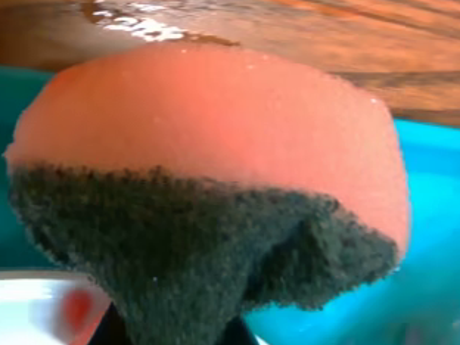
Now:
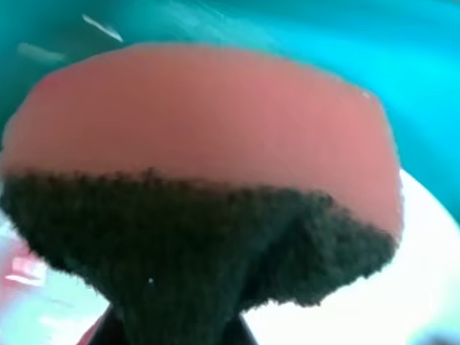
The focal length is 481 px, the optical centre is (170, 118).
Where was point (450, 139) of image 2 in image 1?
hidden
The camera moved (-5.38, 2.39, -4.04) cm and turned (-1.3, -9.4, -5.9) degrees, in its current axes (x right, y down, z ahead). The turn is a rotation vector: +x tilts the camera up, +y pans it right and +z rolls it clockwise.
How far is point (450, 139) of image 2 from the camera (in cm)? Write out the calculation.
In image 1: hidden, so can't triangulate
Depth: about 16.2 cm
